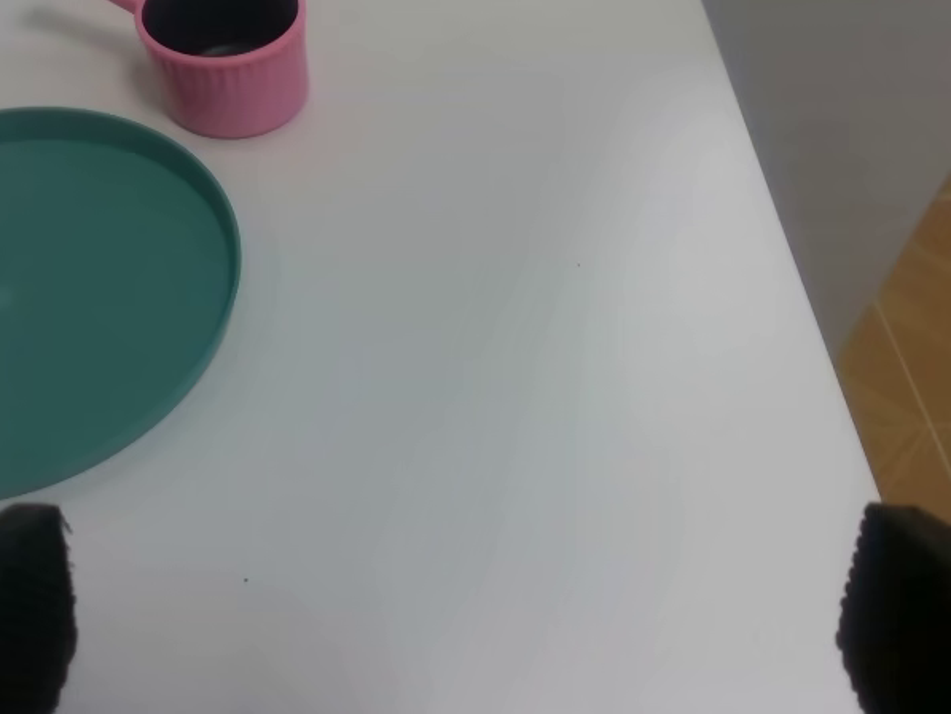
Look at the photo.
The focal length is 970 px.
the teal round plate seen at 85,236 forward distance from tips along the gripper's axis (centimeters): 38.1
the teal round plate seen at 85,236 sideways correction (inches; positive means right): -6.8
